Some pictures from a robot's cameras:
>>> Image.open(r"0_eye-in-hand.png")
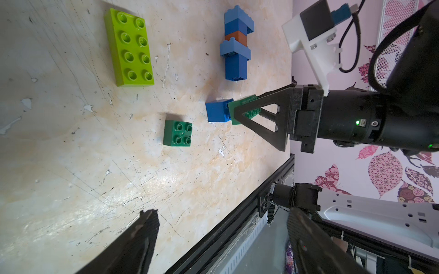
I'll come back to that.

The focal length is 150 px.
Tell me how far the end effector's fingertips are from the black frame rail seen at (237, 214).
29.8 centimeters.

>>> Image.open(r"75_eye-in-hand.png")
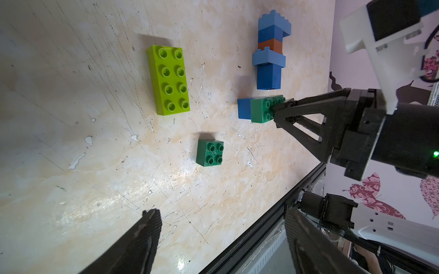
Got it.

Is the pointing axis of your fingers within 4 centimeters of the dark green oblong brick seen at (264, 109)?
Nope.

